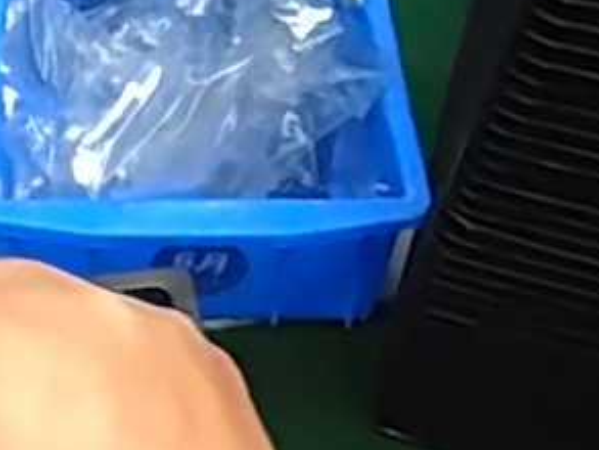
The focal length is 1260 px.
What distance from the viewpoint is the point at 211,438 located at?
0.771 ft

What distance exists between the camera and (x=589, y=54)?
27.8cm

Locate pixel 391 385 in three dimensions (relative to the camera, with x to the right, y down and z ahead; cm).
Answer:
(2.7, 4.9, 39.5)

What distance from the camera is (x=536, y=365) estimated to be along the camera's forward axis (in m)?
0.369

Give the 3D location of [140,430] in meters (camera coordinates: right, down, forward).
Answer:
(-0.029, 0.037, 0.227)

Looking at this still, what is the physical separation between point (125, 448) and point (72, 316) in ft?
0.092

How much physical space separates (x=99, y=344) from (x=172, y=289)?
0.109 m

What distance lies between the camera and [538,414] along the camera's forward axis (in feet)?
1.232

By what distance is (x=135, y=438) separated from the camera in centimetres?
22.6

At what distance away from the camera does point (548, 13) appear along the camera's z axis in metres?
0.270

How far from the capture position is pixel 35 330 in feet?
0.751

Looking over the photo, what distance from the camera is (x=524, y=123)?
11.67 inches

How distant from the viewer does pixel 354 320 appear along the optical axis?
40.9 centimetres

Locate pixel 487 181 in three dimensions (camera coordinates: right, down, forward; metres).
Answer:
(0.043, -0.010, 0.310)
